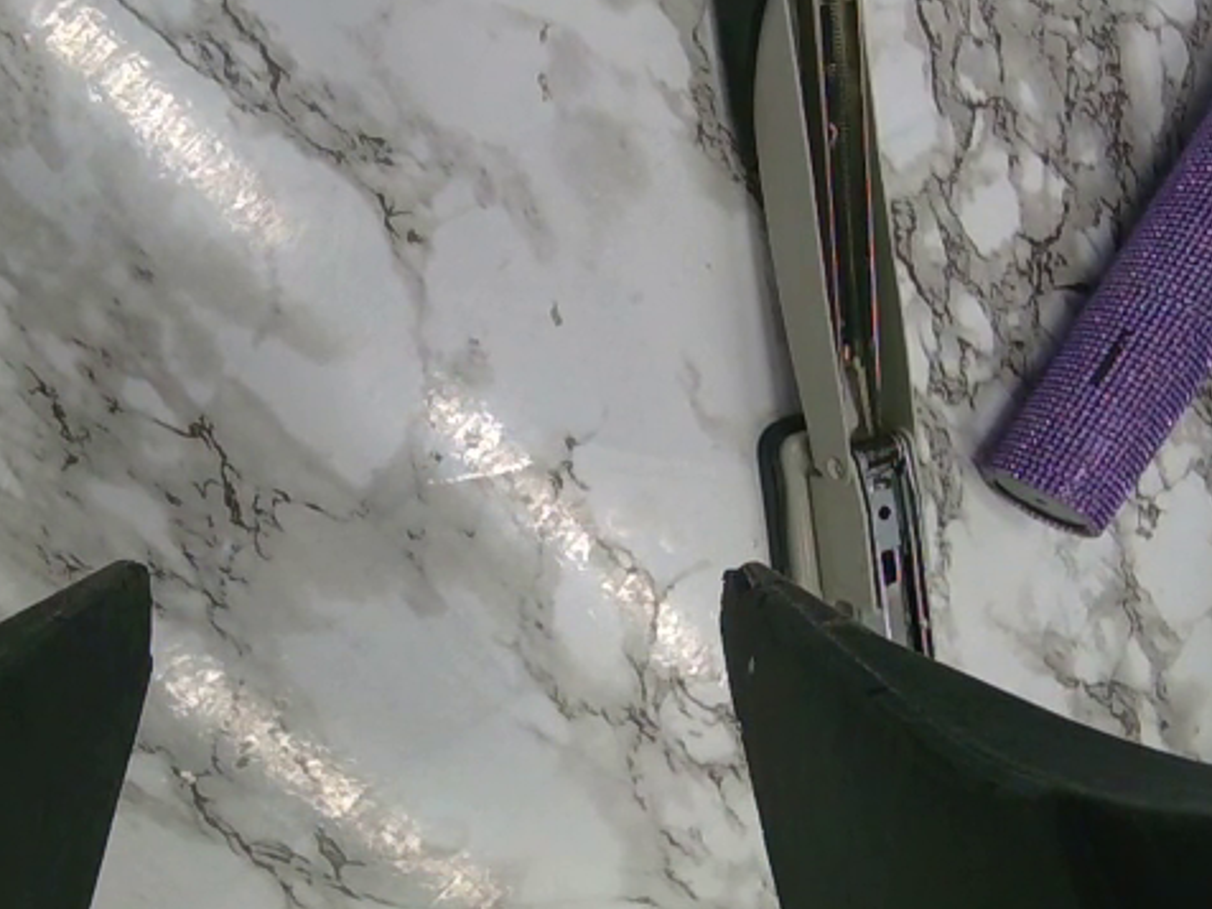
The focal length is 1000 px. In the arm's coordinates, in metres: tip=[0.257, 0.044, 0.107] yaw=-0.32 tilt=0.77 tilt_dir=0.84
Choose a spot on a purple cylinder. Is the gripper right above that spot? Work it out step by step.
Purple cylinder: pixel (1205, 250)
Going straight down, the gripper lands at: (310, 471)
Gap right in the image ≈ 0.248 m
Gap up in the image ≈ 0.052 m
Image right, in the arm's axes = (cos(yaw), sin(yaw)) = (cos(-0.32), sin(-0.32)) = (0.949, -0.315)
Image up, in the arm's axes = (-sin(yaw), cos(yaw)) = (0.315, 0.949)
Move = gap right × image right + gap up × image up = 0.248 × (0.949, -0.315) + 0.052 × (0.315, 0.949) = (0.252, -0.029) m
Target = tip + move = (0.257, 0.044) + (0.252, -0.029) = (0.509, 0.015) m
Length of the move = √(0.252² + (-0.029)²) = 0.254 m
Lined up (within 0.02 m)? 0.254 ≥ 0.02, so no
